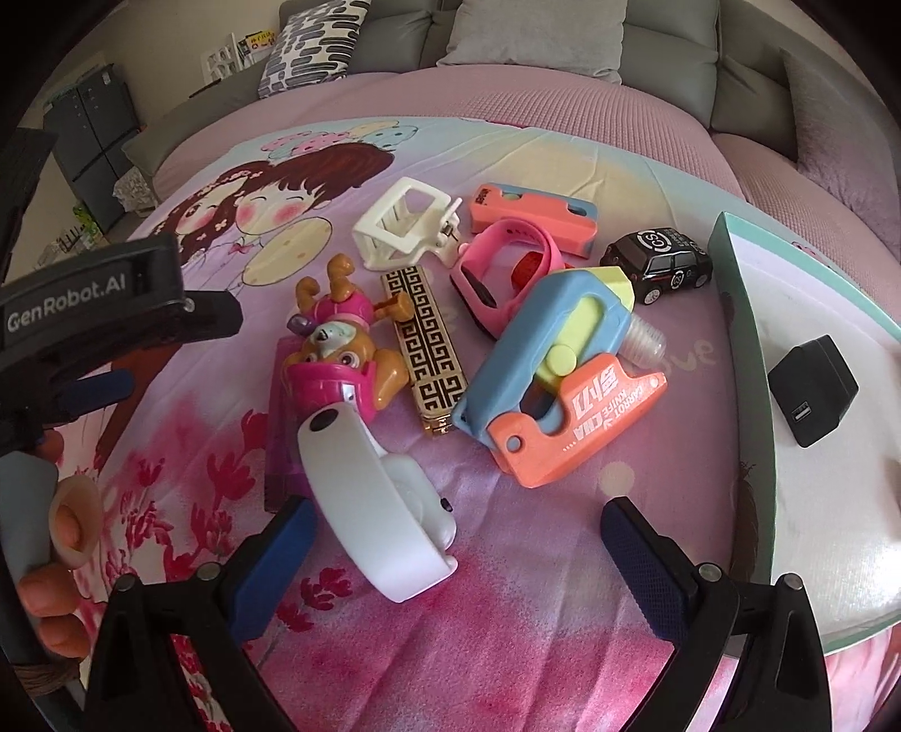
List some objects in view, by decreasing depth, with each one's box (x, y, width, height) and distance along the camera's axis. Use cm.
pink toy watch: [450, 218, 115, 122], 16.0 cm
white plastic holder: [353, 177, 109, 94], 15.1 cm
black toy car: [600, 228, 112, 77], 13.3 cm
gold patterned lighter: [381, 265, 86, 170], 12.6 cm
pink dog toy figure: [282, 254, 132, 169], 11.2 cm
white plastic holder: [297, 403, 161, 200], 7.9 cm

